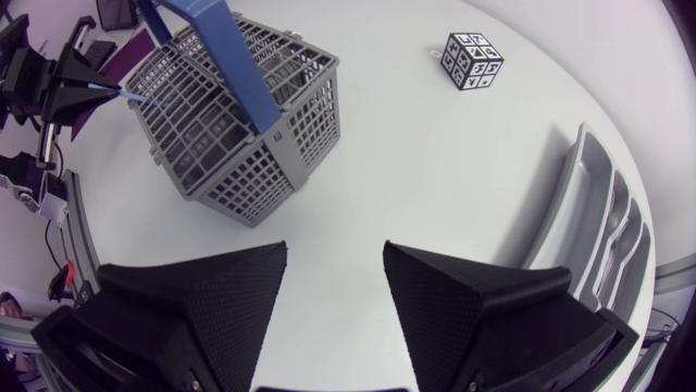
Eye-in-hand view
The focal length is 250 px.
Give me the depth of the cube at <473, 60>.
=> 24.8 centimeters
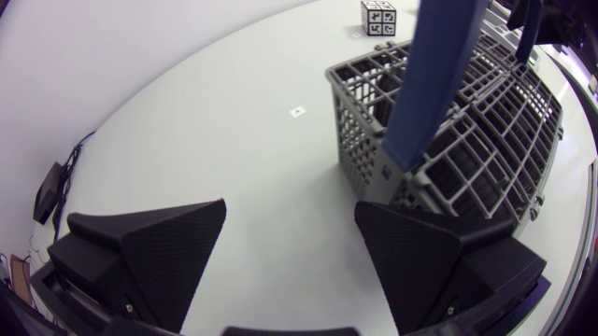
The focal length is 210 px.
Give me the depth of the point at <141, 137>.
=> 33.5 centimeters
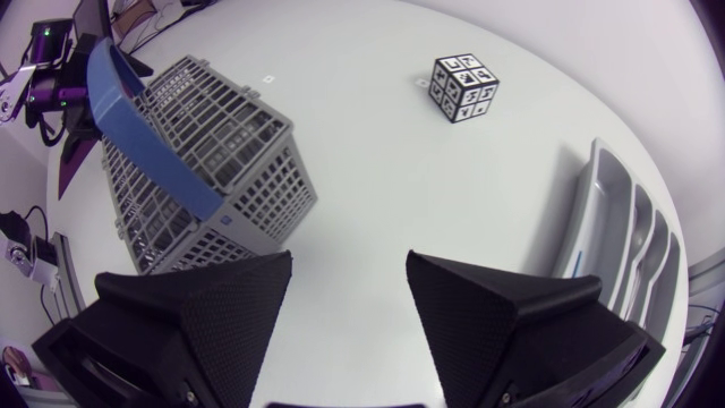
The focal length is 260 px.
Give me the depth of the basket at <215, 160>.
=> 15.2 centimeters
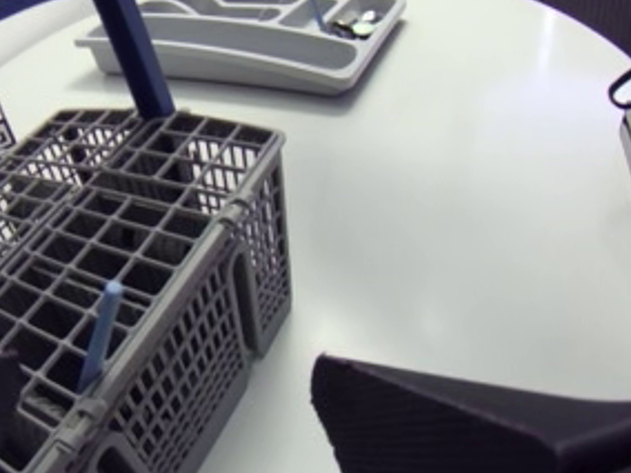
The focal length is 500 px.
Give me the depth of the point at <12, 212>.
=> 20.6 centimeters
